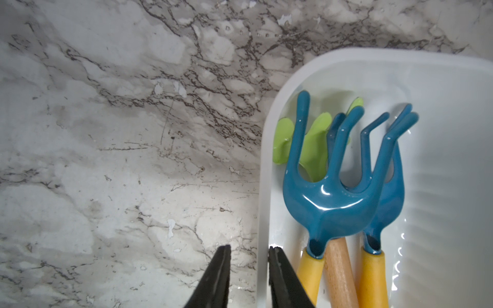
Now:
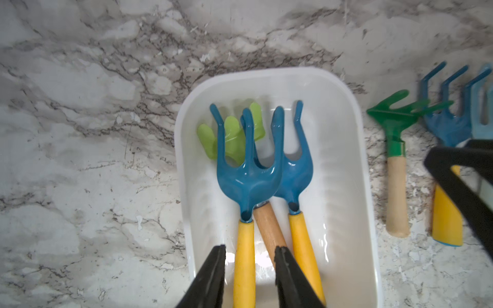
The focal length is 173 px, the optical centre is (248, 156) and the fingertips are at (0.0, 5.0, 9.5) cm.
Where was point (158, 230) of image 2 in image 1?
[193, 241]
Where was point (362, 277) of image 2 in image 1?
out of view
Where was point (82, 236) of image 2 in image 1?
[97, 234]
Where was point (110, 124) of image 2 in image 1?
[145, 93]
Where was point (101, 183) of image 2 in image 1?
[127, 171]
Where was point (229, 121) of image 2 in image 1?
[321, 120]
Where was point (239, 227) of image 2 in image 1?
[305, 260]
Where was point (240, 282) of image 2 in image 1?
out of view
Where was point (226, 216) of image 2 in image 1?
[282, 237]
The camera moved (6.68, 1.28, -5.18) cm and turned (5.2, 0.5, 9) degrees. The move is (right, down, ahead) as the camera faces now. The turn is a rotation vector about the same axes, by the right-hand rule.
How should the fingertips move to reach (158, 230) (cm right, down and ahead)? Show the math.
Match in image 1: (193, 241)
Lens distortion: small
Corrected for the turn = (193, 241) rotated by (-5.2, -0.5, -9) degrees = (204, 270)
Shift in x = 204 - 158 = 46 px
Pixels from centre = 204 - 248 = -44 px
Depth = (focal length * move right - pixels from centre * move ahead) / shift = (173 * 6.68 - (-44) * (-5.18)) / 46 = (1155.64 - 227.92) / 46 = 927.72 / 46 = 20.2 cm
Right of the camera ~ -10.5 cm
Down from the camera ~ 8.2 cm
From the fingertips = (right, down, depth) - fingertips = (-10.5, 8.2, 20.2) - (0.0, 5.0, 9.5) = (-10.5, 3.2, 10.7) cm
Between the fingers? no
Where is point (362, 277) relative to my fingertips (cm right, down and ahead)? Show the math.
Match in image 1: out of view, so can't triangulate
Depth by eye ~ 17.4 cm
Right of the camera ~ 11.5 cm
Down from the camera ~ 11.5 cm
From the fingertips = (right, down, depth) - fingertips = (11.5, 11.5, 17.4) - (0.0, 5.0, 9.5) = (11.5, 6.5, 7.9) cm
Between the fingers? no
